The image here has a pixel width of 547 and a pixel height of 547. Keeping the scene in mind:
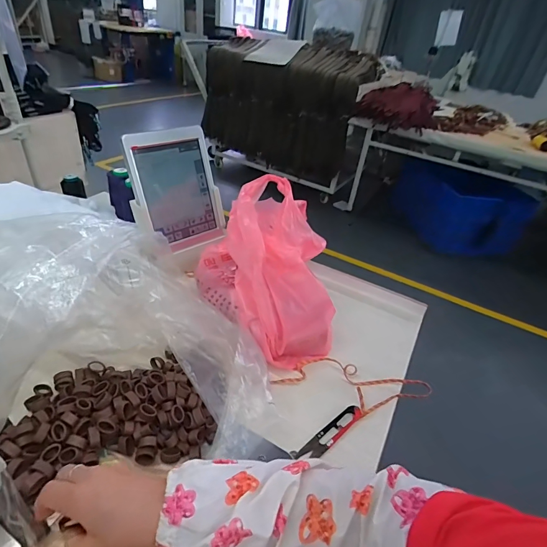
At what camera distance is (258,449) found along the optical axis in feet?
1.35

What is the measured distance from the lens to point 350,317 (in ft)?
1.97

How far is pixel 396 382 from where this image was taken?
0.51 metres

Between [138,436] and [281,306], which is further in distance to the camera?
[281,306]

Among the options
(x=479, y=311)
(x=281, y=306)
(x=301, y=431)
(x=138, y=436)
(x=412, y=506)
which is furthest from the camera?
(x=479, y=311)

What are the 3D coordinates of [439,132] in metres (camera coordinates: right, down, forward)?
(1.033, -0.875, 2.226)

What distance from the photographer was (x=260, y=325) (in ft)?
1.60

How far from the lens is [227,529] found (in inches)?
10.73

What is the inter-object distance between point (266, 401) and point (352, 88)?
2.43 meters

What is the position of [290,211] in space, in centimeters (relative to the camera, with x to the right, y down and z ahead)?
(2.7, -9.9, 57.1)

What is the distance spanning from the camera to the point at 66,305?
36.4 centimetres

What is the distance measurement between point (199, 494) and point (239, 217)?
362 mm

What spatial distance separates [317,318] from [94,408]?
0.30 m

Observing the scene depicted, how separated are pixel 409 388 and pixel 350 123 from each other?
94.16 inches

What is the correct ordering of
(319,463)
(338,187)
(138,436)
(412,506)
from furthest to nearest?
(338,187) > (138,436) > (319,463) > (412,506)

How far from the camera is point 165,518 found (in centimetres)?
28.0

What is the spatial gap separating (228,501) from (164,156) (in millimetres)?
508

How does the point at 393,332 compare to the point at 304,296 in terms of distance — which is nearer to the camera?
the point at 304,296

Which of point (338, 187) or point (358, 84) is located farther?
point (338, 187)

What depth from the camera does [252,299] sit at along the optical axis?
0.50 metres

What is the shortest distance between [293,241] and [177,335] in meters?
0.22

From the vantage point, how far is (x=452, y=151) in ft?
7.67

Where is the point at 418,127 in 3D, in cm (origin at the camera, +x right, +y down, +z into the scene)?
(93.7, -94.5, 232.2)
